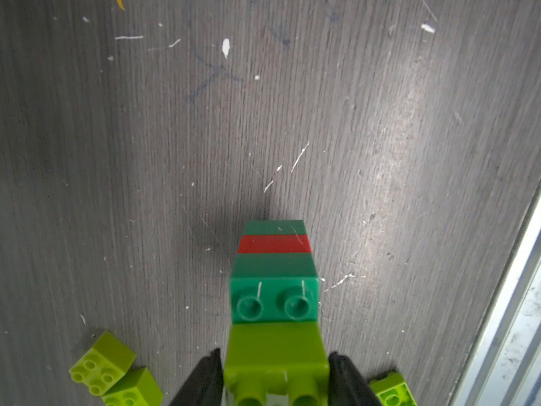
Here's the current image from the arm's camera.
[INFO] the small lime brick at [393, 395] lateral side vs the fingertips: right
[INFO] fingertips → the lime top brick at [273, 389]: 0.014 m
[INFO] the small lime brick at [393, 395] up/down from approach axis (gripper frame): down: 0.130 m
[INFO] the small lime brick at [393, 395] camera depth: 0.220 m
